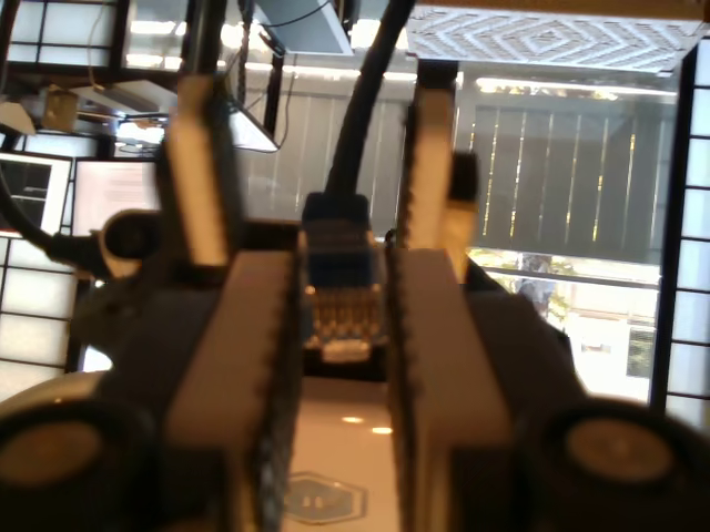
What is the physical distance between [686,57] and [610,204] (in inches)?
39.66

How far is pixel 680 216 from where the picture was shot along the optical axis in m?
2.37

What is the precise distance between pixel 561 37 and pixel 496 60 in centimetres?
26.2

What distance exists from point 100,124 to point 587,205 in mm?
2194

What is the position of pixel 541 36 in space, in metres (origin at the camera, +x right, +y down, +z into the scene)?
(0.569, -0.703, 2.044)

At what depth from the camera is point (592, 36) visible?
201.4 centimetres

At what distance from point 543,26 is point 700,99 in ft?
2.28

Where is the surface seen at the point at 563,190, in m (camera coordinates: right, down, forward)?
(0.999, -0.380, 3.216)

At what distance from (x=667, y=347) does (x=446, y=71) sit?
4.554ft

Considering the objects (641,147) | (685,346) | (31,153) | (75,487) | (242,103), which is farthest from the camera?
(641,147)

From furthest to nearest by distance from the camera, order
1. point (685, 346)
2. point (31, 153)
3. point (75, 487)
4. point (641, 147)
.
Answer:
point (641, 147)
point (685, 346)
point (31, 153)
point (75, 487)

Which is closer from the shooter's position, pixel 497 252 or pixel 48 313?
pixel 48 313

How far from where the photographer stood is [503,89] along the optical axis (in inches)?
126.30

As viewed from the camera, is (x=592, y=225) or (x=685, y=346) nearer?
(x=685, y=346)

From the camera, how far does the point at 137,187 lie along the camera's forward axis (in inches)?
84.67

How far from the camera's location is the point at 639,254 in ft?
10.33

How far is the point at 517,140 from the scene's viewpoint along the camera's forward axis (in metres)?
3.23

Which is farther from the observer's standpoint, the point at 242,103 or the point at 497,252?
the point at 497,252

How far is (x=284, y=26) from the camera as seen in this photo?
71.17 inches

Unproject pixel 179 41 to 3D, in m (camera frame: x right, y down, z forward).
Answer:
(-0.498, -0.658, 1.957)

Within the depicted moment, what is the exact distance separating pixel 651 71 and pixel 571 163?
96.7 centimetres

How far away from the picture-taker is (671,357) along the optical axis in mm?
2681

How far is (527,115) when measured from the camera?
320.9 centimetres
